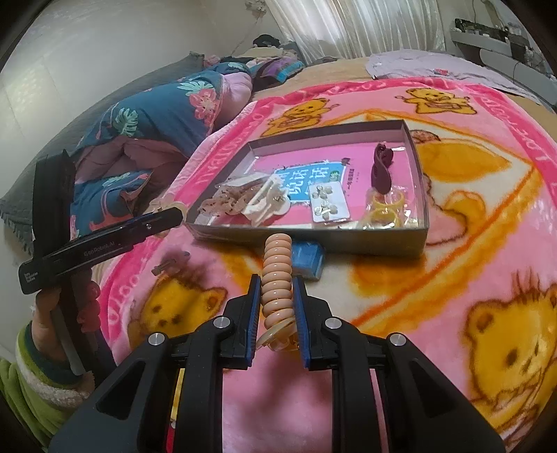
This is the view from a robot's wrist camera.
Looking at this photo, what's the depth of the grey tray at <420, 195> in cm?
Roughly 18cm.
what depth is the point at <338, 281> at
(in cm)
That's 18cm.
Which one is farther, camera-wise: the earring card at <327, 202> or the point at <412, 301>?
Looks like the earring card at <327, 202>.
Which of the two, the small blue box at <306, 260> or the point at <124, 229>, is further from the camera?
The small blue box at <306, 260> is further.
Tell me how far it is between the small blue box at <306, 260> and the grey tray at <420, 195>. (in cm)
Looks like 13cm.
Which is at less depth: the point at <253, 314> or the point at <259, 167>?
The point at <253, 314> is closer.
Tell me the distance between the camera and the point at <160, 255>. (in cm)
Roughly 32cm.
